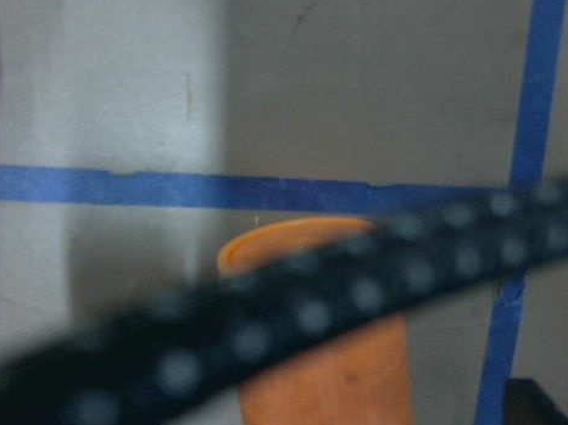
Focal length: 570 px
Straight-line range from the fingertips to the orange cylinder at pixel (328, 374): 1.6 cm.
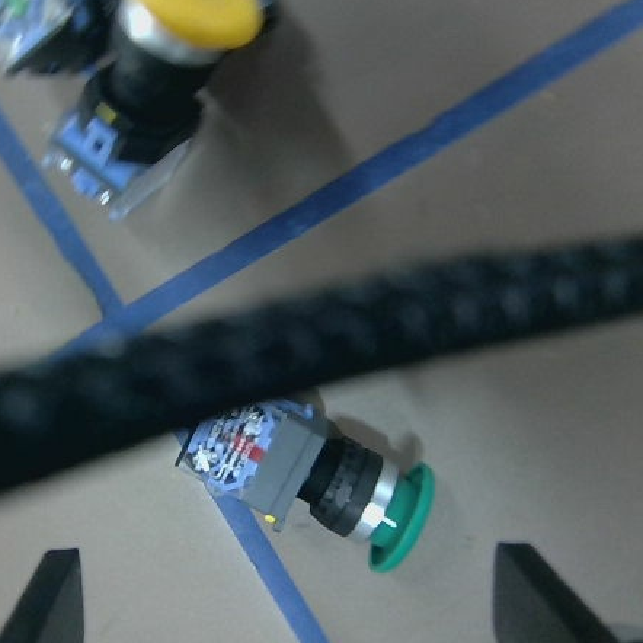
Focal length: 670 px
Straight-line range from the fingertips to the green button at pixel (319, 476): 5.6 cm.
